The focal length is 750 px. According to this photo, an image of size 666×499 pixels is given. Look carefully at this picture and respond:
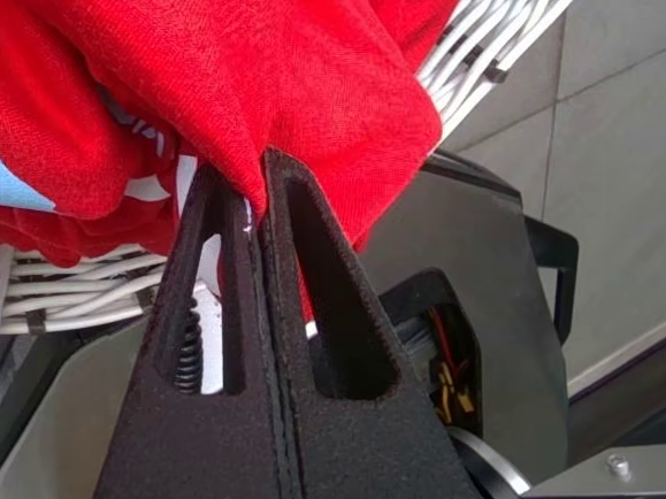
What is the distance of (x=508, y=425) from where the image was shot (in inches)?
24.72

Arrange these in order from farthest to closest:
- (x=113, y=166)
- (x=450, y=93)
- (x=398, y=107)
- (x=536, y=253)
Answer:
(x=536, y=253) → (x=450, y=93) → (x=398, y=107) → (x=113, y=166)

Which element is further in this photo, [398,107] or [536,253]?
[536,253]

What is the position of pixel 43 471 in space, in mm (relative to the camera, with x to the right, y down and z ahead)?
(-166, 128, 413)

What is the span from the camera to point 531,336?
2.121 ft

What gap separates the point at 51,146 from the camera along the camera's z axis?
11.1 centimetres

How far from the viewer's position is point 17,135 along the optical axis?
0.350ft

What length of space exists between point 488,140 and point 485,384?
0.366m

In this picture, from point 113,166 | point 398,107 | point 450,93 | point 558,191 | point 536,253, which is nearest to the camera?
point 113,166

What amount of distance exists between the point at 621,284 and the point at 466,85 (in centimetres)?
106.6

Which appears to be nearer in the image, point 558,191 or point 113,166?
point 113,166

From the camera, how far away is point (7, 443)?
1.287 feet

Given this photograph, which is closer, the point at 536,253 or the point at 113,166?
the point at 113,166

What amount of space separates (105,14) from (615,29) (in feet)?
2.968

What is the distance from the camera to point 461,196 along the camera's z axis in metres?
0.499

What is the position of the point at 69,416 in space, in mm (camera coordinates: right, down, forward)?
(-145, 92, 399)

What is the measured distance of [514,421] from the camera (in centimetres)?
63.6

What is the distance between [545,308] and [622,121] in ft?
1.536

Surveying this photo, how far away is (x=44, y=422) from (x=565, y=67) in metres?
0.716

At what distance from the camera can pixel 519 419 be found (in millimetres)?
643

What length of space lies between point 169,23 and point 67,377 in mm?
324

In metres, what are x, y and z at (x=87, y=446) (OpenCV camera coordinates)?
(-0.142, 0.114, 0.422)

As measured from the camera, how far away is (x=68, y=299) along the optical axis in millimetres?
264
